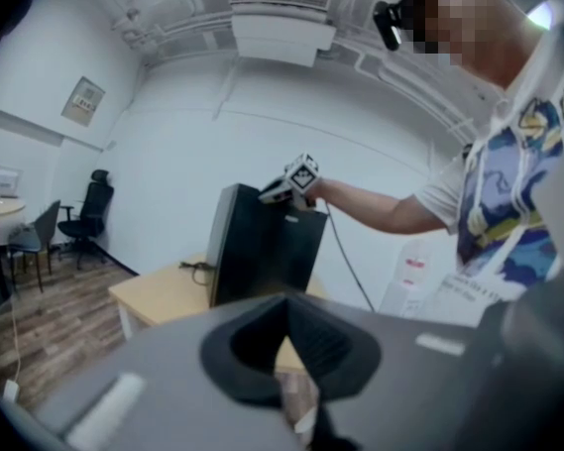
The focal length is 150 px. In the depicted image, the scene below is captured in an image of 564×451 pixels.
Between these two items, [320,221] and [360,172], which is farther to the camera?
[360,172]

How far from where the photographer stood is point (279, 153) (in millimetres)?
1336

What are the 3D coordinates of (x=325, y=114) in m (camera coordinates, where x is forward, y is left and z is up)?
(1.330, -0.464, 1.184)

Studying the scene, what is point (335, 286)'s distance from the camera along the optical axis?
53.78 inches

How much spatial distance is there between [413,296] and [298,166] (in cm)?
167.1

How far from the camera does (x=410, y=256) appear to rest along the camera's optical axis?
1234mm

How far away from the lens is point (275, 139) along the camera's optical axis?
1330mm

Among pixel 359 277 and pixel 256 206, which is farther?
pixel 359 277

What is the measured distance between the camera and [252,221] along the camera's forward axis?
0.475m

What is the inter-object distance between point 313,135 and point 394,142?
3.251ft

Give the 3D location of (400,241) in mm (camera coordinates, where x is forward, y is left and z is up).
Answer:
(1364, -1286, -182)

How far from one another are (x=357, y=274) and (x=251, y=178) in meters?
1.390

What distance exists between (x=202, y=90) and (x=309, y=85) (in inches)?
49.81

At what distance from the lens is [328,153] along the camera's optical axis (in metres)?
1.345

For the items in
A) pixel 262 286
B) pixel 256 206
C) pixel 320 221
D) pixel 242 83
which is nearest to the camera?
pixel 256 206

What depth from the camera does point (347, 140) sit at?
4.407 ft

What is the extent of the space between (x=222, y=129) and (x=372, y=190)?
5.456 ft

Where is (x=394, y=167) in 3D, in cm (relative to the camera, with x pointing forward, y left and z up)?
(136.0, -126.1, 64.6)

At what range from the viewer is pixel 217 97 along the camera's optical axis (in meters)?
1.280

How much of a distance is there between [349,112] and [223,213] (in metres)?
1.753

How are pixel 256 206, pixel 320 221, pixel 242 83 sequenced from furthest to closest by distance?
1. pixel 242 83
2. pixel 320 221
3. pixel 256 206

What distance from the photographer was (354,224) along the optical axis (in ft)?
4.438
